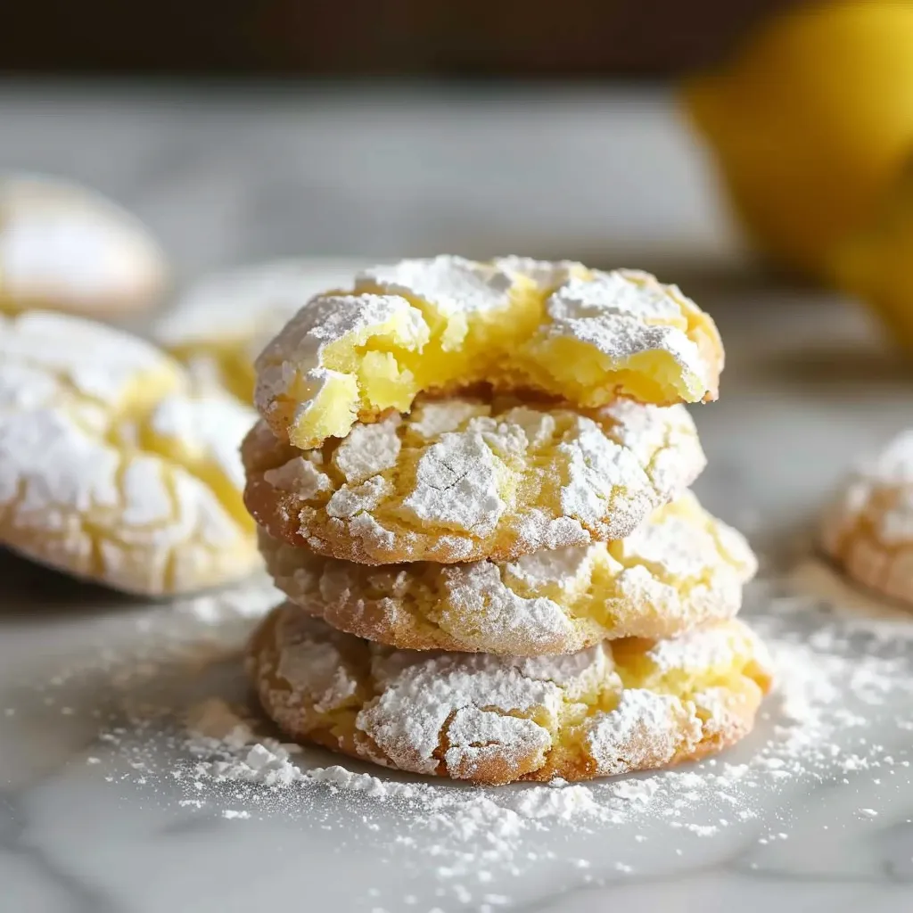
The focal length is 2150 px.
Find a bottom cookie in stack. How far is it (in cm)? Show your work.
Position in the image: (511, 701)
Opposite edges: (259, 694), (756, 709)
Apparent span = √((756 − 259)² + (709 − 694)²) = 497 px
Physical span ≈ 6.3 cm
Distance = focal length × physical span / apparent span = 2150 × 6.3 / 497 = 27.3 cm
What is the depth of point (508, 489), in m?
0.26
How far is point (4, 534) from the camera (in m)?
0.31
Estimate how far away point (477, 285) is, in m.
0.28
